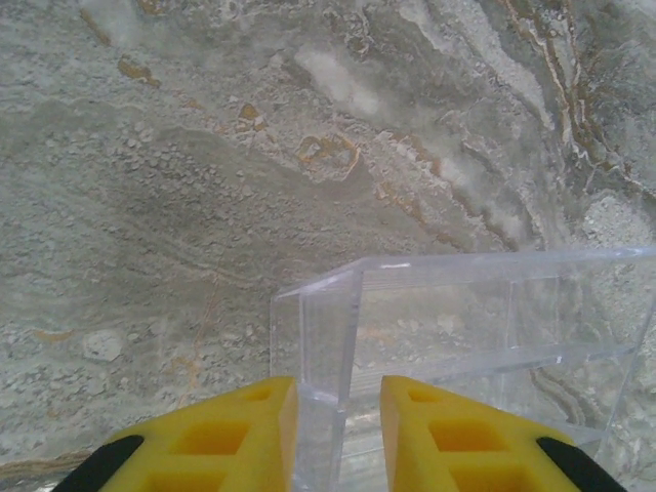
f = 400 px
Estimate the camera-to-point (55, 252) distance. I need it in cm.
Measured from the camera, point (55, 252) is 11.4 centimeters away.
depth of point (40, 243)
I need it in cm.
The camera is separated from point (40, 243) by 11.3 centimeters.
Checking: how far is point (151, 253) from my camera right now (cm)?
From where the picture was taken, point (151, 253) is about 12.4 centimeters away.
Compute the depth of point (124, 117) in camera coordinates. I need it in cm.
From the lens, point (124, 117) is about 11.6 centimeters away.
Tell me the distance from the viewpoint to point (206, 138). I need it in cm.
In camera coordinates, point (206, 138) has a depth of 12.5 centimeters.
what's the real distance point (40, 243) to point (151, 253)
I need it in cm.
Measured point to point, point (40, 243) and point (151, 253) are 2.9 centimeters apart.
